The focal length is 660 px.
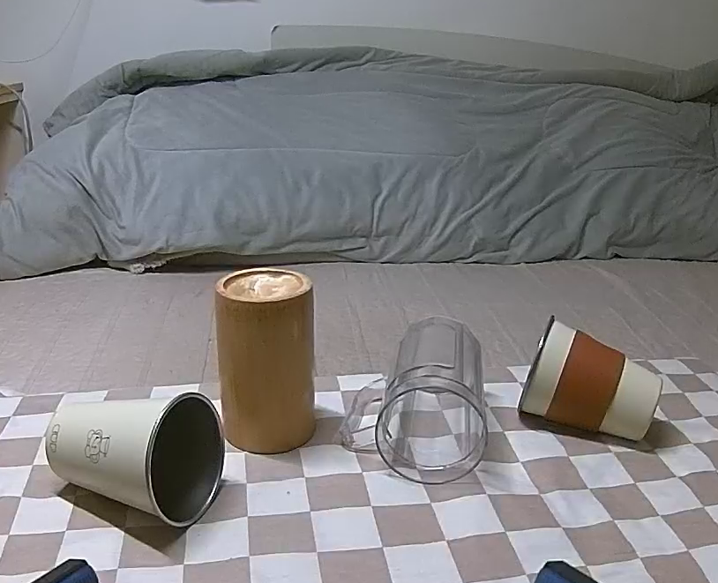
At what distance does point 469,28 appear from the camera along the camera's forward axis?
1.45 metres

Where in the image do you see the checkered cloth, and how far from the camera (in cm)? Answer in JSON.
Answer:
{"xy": [317, 563], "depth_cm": 36.1}

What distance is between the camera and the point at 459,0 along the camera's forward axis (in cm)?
142.7

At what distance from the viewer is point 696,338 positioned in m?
0.89

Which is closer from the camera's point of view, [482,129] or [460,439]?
[460,439]

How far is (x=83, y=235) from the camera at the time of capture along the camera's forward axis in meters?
1.02

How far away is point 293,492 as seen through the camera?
42.5 centimetres

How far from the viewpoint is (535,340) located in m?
0.86

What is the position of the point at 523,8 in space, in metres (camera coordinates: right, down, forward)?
(0.396, -0.695, 1.456)

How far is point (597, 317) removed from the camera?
3.108ft

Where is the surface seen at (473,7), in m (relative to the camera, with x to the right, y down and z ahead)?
(0.271, -0.676, 1.437)

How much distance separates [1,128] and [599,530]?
142.0 centimetres

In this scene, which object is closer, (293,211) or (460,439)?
(460,439)

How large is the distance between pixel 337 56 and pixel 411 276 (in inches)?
22.39

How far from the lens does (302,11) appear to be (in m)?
1.38

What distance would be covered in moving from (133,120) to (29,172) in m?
0.21

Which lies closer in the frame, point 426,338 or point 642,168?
point 426,338

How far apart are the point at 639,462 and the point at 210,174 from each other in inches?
32.59
